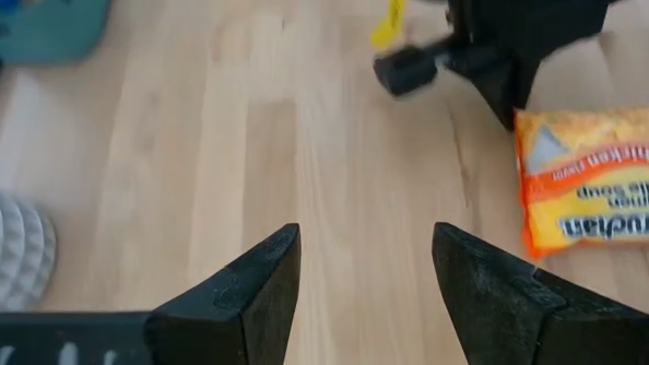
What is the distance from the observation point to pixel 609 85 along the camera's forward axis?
0.29 m

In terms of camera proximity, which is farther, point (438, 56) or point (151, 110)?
point (151, 110)

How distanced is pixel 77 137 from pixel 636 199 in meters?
0.48

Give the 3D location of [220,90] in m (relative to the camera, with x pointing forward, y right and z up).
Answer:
(0.354, -0.103, 0.092)

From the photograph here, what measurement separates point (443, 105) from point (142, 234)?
28.8 cm

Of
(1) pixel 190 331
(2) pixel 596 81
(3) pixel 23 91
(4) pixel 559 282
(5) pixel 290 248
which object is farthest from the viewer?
(3) pixel 23 91

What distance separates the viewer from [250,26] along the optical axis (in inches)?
14.74

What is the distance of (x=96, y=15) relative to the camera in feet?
1.28

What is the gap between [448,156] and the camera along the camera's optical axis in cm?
29.3

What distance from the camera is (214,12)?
0.39 meters

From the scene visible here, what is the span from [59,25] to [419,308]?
42.7 centimetres

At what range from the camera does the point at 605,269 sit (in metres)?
0.25

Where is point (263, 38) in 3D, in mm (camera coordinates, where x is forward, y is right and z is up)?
(366, -62, 148)

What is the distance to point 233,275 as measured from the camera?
7.1 centimetres

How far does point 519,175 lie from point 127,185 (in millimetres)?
339

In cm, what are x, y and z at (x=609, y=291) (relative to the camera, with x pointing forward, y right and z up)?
(24.2, 20.2, -7.7)

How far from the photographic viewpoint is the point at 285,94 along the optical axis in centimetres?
33.9

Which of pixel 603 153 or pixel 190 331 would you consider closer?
pixel 190 331

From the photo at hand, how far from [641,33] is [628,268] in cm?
21.3

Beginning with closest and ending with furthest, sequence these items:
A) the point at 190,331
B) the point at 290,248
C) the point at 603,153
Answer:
the point at 190,331
the point at 290,248
the point at 603,153

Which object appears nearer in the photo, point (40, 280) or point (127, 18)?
point (40, 280)

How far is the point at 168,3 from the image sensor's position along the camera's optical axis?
0.41m

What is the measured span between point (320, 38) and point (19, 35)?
29.3cm
